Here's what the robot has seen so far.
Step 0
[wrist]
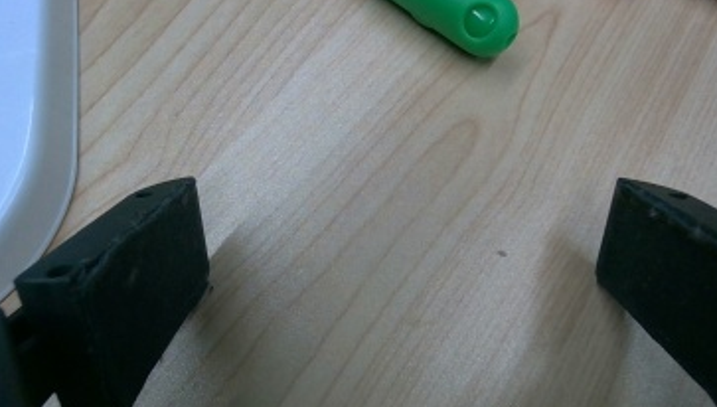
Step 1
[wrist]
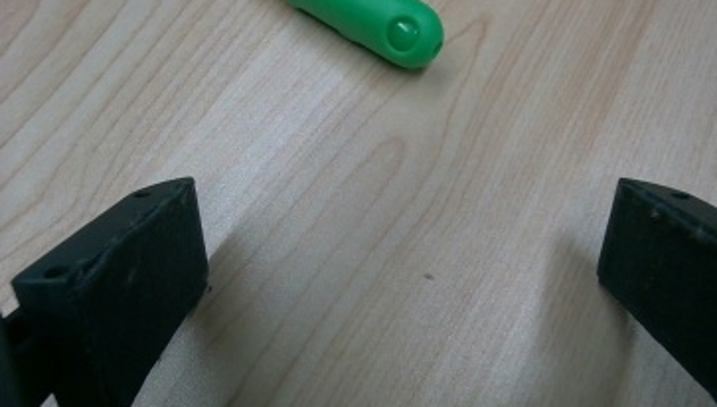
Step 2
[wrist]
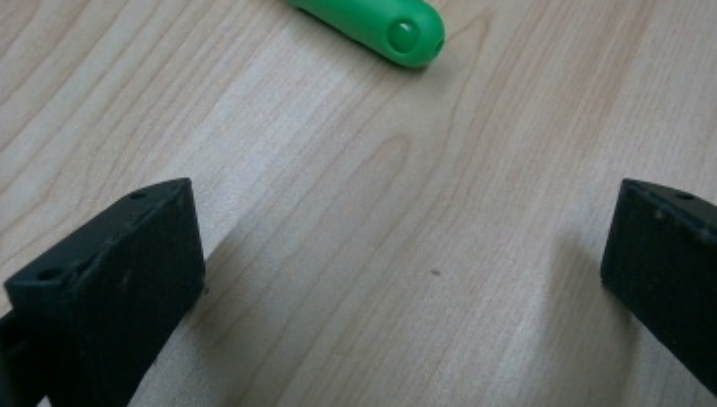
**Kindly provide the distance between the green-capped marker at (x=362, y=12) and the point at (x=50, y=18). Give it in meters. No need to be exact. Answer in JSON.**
{"value_m": 0.09}

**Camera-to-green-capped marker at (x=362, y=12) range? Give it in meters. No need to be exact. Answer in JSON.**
{"value_m": 0.11}

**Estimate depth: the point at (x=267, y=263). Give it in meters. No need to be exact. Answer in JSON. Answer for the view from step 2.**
{"value_m": 0.10}

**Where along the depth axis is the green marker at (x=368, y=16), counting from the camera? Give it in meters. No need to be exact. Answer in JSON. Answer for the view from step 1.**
{"value_m": 0.11}

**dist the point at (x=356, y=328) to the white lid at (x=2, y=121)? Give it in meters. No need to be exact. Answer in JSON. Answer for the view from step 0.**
{"value_m": 0.10}

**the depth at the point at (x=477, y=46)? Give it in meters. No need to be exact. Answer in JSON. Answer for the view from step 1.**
{"value_m": 0.12}

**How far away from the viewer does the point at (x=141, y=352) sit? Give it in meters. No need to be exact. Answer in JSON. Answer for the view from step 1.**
{"value_m": 0.06}

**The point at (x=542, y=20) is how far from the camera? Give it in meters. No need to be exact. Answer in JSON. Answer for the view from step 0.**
{"value_m": 0.13}

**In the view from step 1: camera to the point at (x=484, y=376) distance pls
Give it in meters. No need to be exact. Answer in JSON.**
{"value_m": 0.09}

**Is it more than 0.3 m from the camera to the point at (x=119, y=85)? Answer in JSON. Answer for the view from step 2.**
{"value": false}

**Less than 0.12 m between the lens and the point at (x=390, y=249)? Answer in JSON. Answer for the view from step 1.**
{"value": true}

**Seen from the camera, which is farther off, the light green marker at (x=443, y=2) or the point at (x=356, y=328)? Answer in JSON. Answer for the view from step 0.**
{"value": "light green marker at (x=443, y=2)"}

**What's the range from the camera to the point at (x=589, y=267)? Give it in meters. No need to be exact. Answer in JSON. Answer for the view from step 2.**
{"value_m": 0.10}

